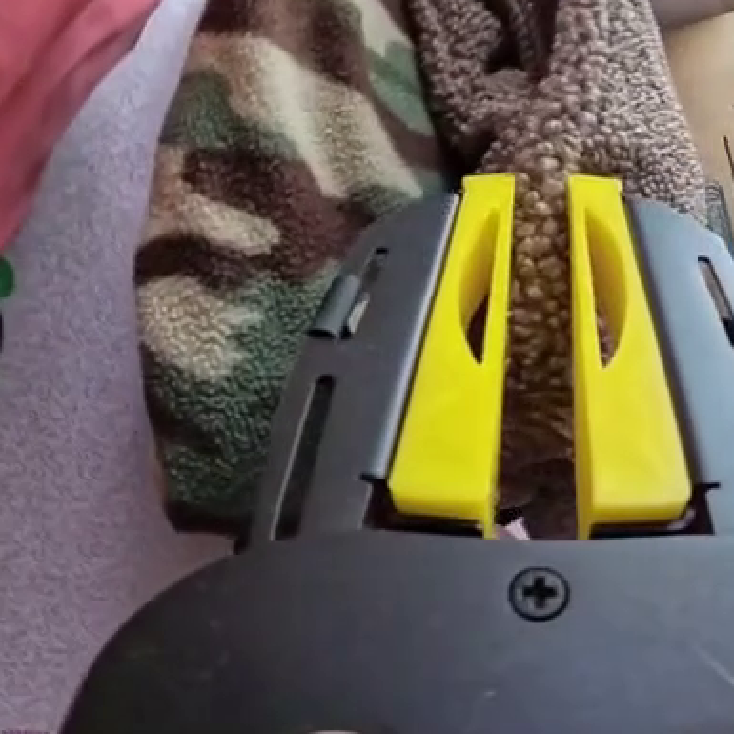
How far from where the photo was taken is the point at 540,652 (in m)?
0.052

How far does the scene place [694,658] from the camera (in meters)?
0.046

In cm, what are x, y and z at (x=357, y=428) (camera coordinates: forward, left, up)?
(7.9, 0.2, -0.9)

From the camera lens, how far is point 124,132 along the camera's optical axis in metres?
0.294

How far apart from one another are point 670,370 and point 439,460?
1.43 inches

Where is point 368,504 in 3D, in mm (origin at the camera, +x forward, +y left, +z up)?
(73, 0, -18)

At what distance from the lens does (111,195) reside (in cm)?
28.9

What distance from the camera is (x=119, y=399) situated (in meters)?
0.292

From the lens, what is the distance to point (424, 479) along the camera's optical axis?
0.242 ft

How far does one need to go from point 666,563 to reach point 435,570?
25 millimetres

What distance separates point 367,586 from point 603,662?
0.026 meters

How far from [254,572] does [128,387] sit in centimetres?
26.1

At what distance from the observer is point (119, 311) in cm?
29.5

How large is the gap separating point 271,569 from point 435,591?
0.019 meters

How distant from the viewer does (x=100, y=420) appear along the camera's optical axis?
0.284 metres

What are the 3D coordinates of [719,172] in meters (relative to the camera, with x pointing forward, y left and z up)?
(1.189, -0.967, 0.498)

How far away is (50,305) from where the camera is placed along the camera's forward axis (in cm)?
26.7
